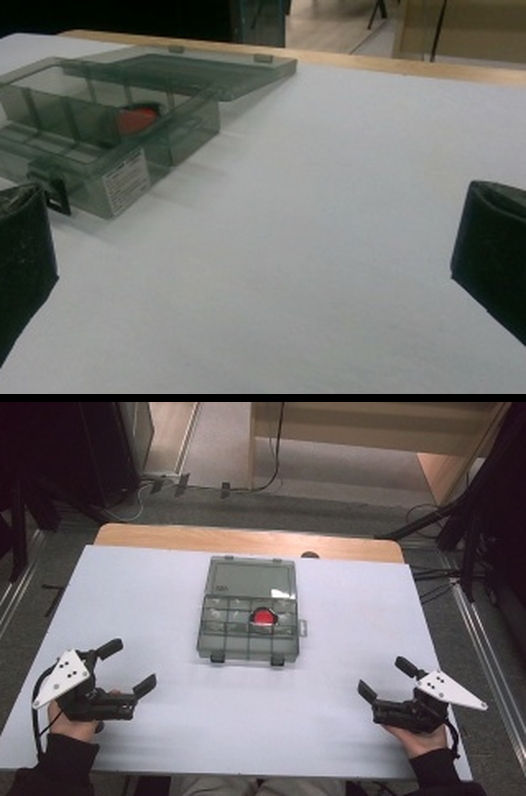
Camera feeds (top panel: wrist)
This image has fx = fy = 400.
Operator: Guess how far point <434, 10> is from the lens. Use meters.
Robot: 1.380 m
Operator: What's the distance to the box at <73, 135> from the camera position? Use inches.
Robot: 12.3 in
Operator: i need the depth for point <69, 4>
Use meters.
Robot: 0.941 m
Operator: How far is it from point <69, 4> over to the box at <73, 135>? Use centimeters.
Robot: 82.1 cm
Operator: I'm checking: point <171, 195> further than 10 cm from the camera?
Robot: Yep
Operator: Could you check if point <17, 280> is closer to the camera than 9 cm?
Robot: Yep
